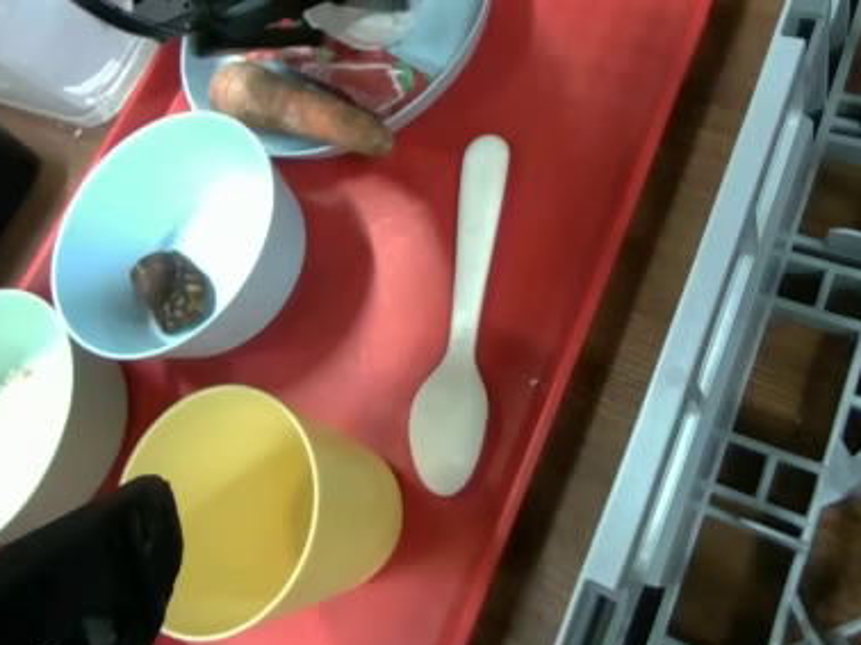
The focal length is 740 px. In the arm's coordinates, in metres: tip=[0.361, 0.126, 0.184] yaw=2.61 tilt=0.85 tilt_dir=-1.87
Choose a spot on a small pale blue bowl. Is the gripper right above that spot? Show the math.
Small pale blue bowl: pixel (185, 190)
Where the gripper would land: (630, 533)
Offset right in the picture ≈ -0.227 m
Offset up in the picture ≈ 0.160 m
Picture right, in the arm's axes = (cos(yaw), sin(yaw)) = (cos(2.61), sin(2.61)) = (-0.862, 0.507)
Picture up, in the arm's axes = (-sin(yaw), cos(yaw)) = (-0.507, -0.862)
Move = offset right * picture right + offset up * picture up = -0.227 * (-0.862, 0.507) + 0.160 * (-0.507, -0.862) = (0.115, -0.253) m
New position = tip + move = (0.361, 0.126) + (0.115, -0.253) = (0.476, -0.127) m
Distance to move = sqrt(0.115^2 + (-0.253)^2) = 0.278 m
Lined up (within 0.02 m)? 0.278 >= 0.02, so no
